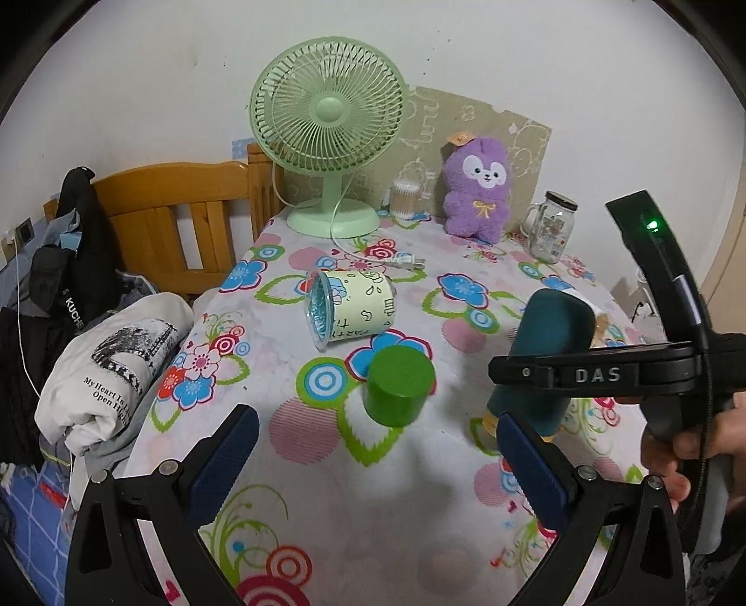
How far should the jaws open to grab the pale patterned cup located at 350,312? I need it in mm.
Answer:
Best guess: 63 mm.
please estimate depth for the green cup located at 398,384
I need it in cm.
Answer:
20.1 cm from the camera.
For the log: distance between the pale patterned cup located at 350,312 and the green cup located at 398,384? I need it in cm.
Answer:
roughly 8.0 cm
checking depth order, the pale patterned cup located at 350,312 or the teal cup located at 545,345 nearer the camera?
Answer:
Pretty sure it's the teal cup.
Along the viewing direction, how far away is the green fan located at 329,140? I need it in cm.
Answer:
Approximately 32.1 cm.
